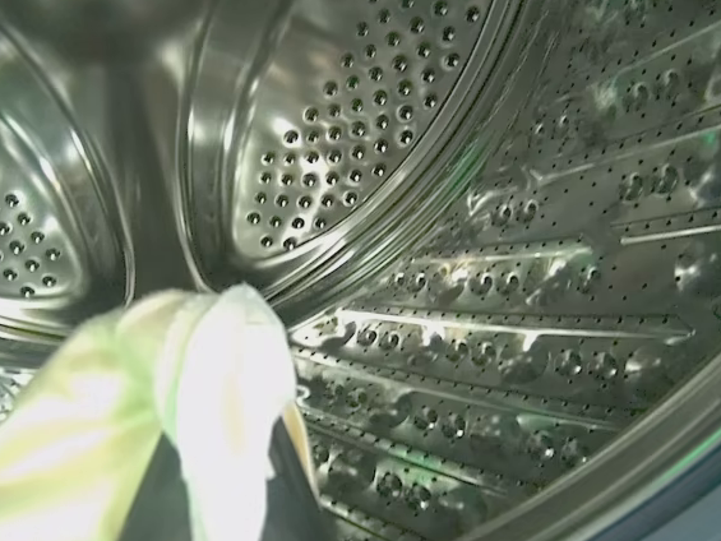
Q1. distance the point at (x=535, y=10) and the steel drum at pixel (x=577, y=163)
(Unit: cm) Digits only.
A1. 9.2

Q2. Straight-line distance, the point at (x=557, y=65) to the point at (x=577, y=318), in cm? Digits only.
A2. 13.7

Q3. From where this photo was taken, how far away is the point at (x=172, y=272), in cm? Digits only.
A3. 36.4

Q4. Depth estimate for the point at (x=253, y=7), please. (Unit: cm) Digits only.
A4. 30.7

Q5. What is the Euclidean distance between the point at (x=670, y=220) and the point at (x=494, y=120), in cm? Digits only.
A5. 12.2

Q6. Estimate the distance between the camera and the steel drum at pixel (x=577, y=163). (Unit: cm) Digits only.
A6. 34.3

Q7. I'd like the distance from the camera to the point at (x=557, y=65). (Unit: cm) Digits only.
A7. 35.8

